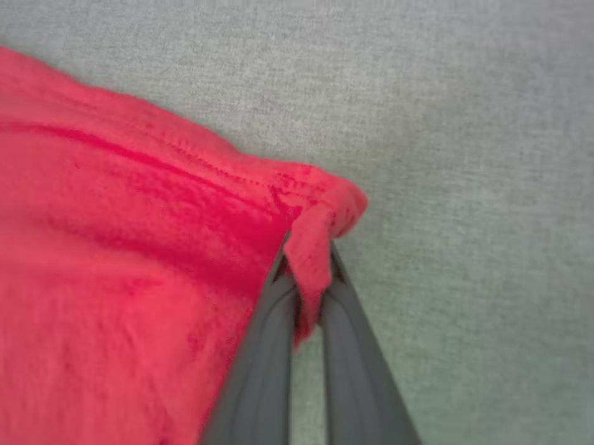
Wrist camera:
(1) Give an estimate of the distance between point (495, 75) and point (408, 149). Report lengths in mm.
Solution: 53 mm
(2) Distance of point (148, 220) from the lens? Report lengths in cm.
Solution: 13.4 cm
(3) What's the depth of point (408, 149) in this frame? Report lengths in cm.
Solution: 12.7 cm
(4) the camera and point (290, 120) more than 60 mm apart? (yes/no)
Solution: Yes
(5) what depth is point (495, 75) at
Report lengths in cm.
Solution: 12.8 cm
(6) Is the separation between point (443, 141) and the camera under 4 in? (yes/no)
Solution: No
